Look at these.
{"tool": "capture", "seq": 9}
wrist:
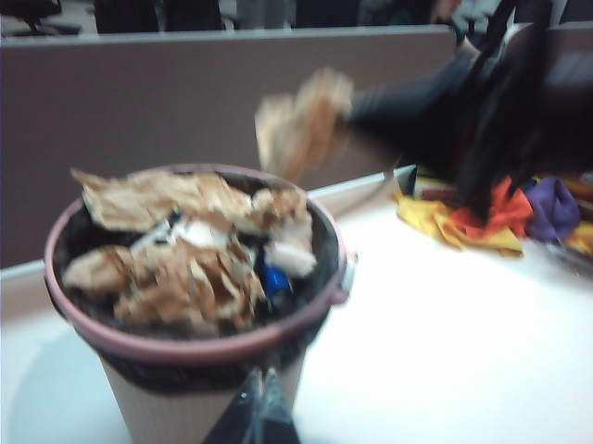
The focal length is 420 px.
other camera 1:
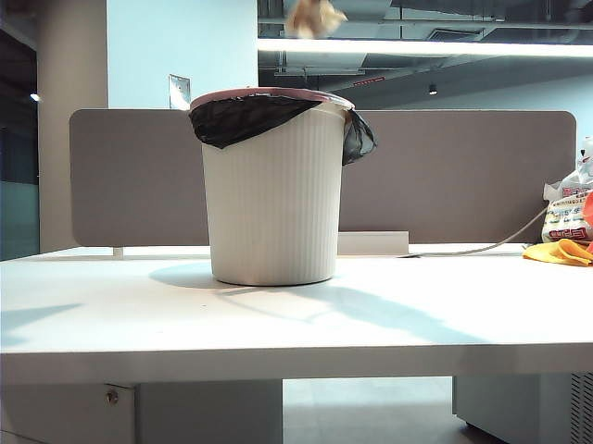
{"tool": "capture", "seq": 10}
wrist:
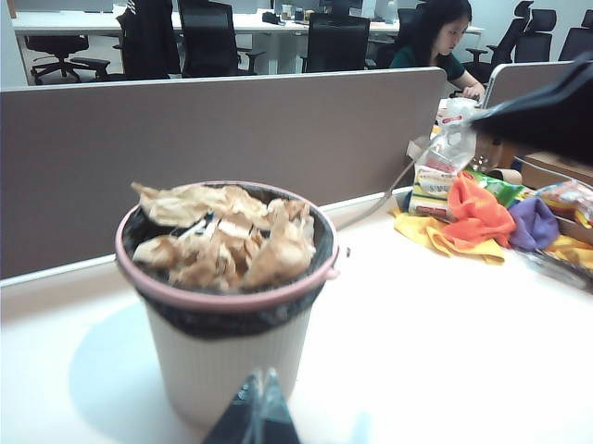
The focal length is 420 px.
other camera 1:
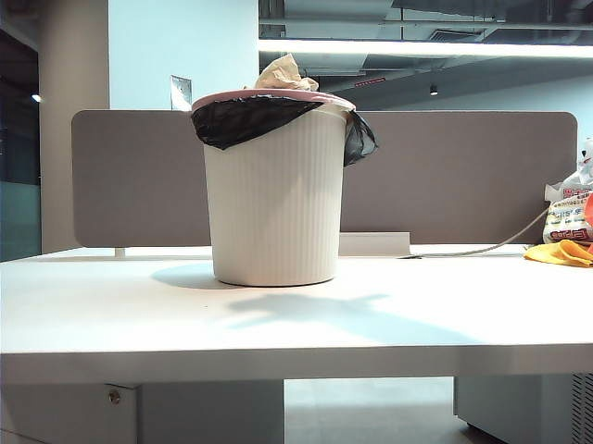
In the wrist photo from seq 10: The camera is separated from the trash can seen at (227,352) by 45 centimetres.
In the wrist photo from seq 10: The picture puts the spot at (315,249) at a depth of 50 centimetres.
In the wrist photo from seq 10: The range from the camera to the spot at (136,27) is 266 centimetres.
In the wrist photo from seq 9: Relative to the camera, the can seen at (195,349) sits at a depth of 28 centimetres.
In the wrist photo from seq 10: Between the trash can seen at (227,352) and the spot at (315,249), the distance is 15 centimetres.
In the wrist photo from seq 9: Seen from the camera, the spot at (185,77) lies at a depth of 63 centimetres.
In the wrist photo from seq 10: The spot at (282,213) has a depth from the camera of 49 centimetres.
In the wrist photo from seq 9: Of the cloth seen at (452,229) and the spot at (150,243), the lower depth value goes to the spot at (150,243).
